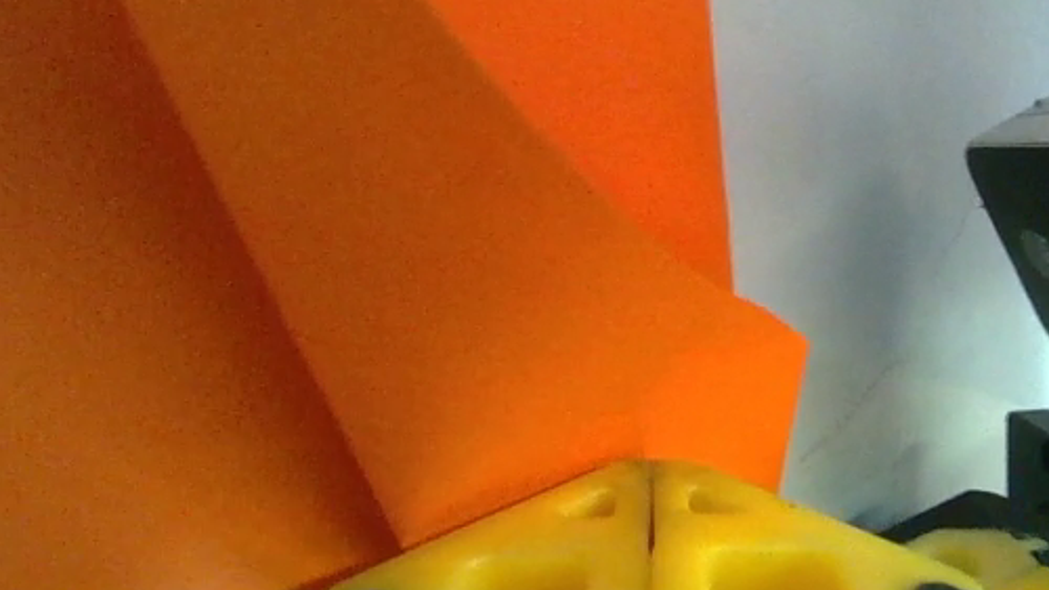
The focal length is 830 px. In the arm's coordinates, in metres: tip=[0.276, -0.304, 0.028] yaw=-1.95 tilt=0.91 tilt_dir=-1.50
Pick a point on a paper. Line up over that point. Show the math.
Paper: pixel (491, 9)
Spot straight below the gripper: (578, 474)
Error right in the image ~ -0.012 m
Error up in the image ~ 0.055 m
Image right, in the arm's axes = (cos(yaw), sin(yaw)) = (cos(-1.95), sin(-1.95)) = (-0.370, -0.929)
Image up, in the arm's axes = (-sin(yaw), cos(yaw)) = (0.929, -0.370)
Move = error right * image right + error up * image up = -0.012 * (-0.370, -0.929) + 0.055 * (0.929, -0.370) = (0.056, -0.009) m
Target = tip + move = (0.276, -0.304) + (0.056, -0.009) = (0.332, -0.313) m
Distance to move = sqrt(0.056**2 + (-0.009)**2) = 0.057 m
Lined up already (within 0.02 m)? 0.057 >= 0.02, so no
